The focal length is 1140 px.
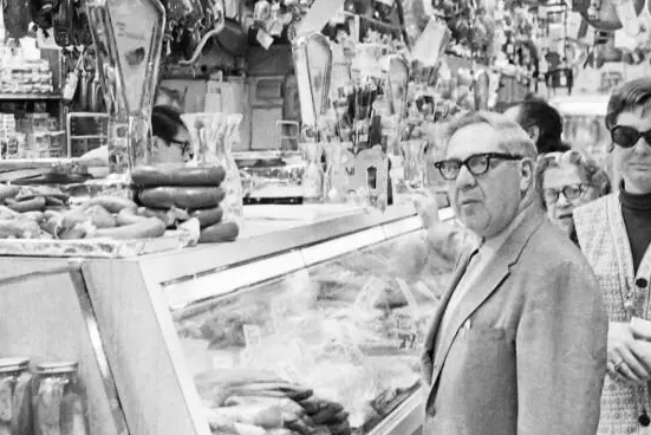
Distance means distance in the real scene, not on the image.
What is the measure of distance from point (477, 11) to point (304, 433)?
20.2 ft

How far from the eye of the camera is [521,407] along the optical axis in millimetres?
2358

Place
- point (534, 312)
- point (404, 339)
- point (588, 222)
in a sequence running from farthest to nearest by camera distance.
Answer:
point (404, 339) → point (588, 222) → point (534, 312)

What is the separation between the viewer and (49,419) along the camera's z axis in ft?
6.05

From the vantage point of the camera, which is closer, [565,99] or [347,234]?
[347,234]

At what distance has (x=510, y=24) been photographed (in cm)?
1069

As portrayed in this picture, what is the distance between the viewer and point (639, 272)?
9.40 ft

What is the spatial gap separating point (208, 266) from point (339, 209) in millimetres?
1216

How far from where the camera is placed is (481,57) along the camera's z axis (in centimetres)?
968

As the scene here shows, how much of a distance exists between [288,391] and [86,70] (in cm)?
304

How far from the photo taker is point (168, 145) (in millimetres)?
3811

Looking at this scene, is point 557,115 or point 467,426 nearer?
point 467,426

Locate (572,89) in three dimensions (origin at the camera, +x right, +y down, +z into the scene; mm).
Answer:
(3120, -1632, 14684)

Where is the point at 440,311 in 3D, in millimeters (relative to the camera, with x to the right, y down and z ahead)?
(265, 217, 2706)

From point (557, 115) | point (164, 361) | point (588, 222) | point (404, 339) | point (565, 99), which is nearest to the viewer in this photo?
point (164, 361)

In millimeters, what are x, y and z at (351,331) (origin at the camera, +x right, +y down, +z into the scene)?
(73, 326, 3313)

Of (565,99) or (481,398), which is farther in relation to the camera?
(565,99)

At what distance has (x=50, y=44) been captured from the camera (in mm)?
8074

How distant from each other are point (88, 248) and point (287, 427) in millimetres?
846

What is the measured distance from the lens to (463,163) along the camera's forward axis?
258cm

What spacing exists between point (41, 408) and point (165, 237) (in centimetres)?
44

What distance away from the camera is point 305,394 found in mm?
2759

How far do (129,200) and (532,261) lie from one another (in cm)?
86
